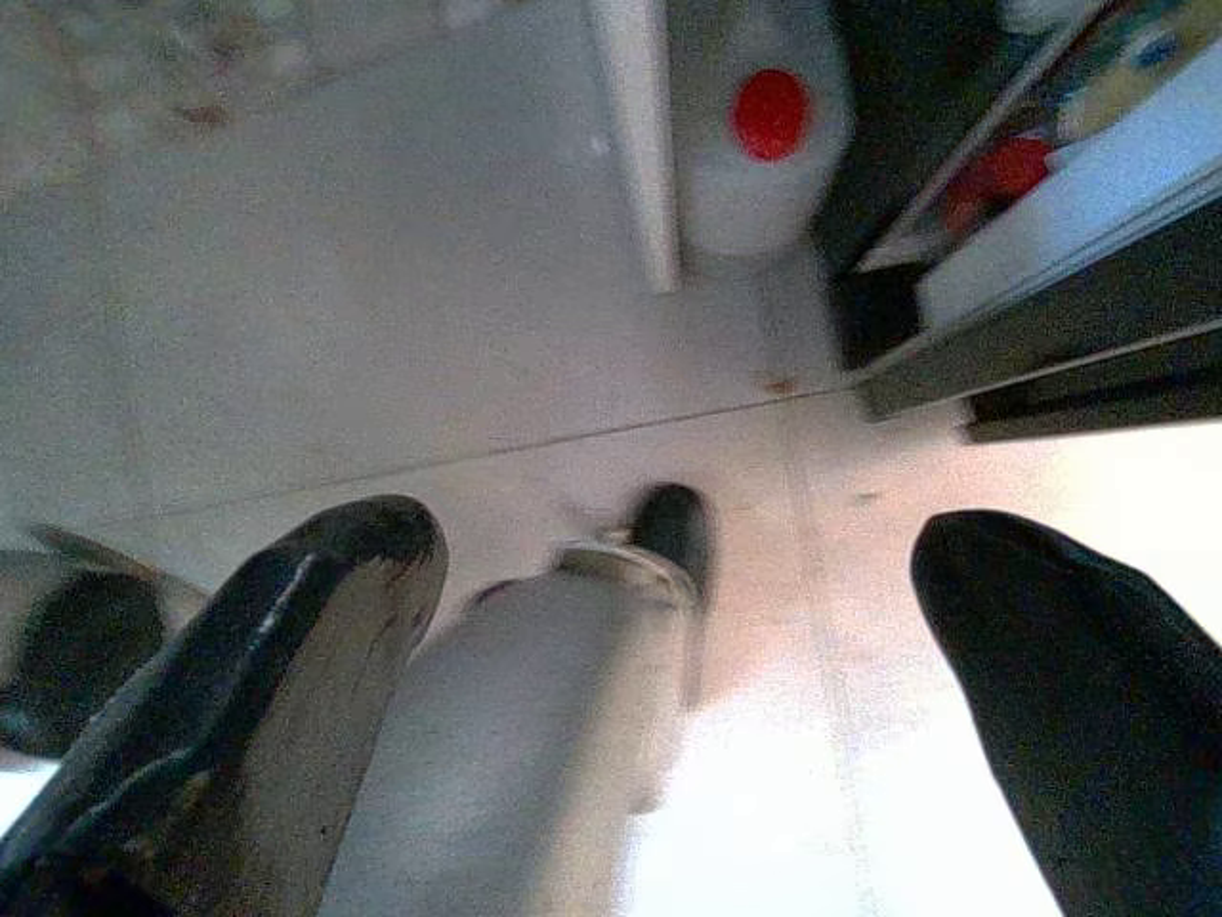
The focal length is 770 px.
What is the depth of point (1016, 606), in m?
0.081
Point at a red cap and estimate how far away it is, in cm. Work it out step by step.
Pixel: (764, 115)
Edge pixels: (770, 69), (770, 163)
Size in the image = 163 − 69 = 94 px
Real size ≈ 4.7 cm
Depth = focal length × real size ÷ size in the image = 770 × 4.7 ÷ 94 = 38.5 cm
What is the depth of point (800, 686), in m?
0.610
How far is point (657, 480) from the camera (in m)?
0.627
